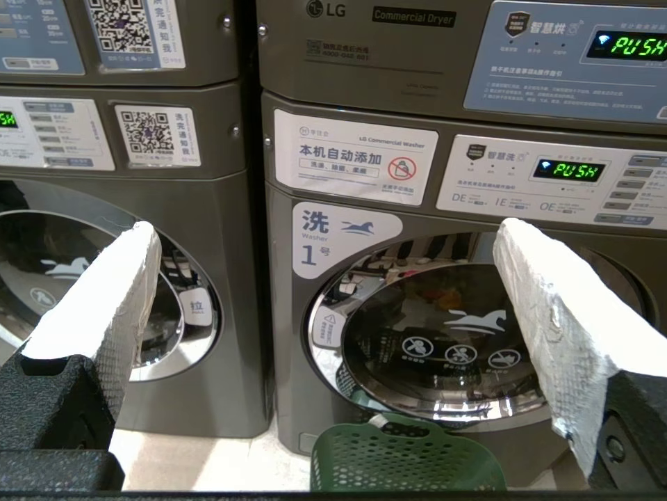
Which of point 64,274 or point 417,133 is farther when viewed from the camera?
point 64,274

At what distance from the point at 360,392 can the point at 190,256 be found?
42.9 centimetres

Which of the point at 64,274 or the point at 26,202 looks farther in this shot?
the point at 64,274

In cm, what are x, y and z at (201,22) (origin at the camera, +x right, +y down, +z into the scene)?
(-14.5, -25.0, 48.3)

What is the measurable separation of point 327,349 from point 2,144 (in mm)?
605

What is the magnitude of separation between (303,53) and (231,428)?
98.3 cm

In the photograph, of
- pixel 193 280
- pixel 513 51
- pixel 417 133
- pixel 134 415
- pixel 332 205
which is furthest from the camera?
pixel 134 415

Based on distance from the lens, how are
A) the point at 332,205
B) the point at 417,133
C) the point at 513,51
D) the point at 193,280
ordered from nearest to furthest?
the point at 513,51 → the point at 417,133 → the point at 332,205 → the point at 193,280

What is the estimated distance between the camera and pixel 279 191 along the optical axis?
2.025 ft

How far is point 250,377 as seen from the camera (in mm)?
1002

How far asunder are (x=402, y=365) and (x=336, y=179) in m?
0.42

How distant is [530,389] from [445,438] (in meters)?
0.20

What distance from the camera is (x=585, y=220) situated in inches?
23.07

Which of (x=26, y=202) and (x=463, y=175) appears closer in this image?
(x=463, y=175)

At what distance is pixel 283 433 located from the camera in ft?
3.71

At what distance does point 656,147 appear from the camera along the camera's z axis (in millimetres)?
515

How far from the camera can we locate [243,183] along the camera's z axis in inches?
25.81

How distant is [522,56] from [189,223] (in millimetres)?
486

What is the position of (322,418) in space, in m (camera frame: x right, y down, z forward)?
(-0.028, 0.375, 1.011)

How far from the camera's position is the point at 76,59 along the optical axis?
0.50m

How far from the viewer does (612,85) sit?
468 millimetres

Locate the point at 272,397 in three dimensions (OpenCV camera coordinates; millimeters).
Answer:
(-159, 378, 1154)

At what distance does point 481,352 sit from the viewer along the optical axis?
2.658 ft
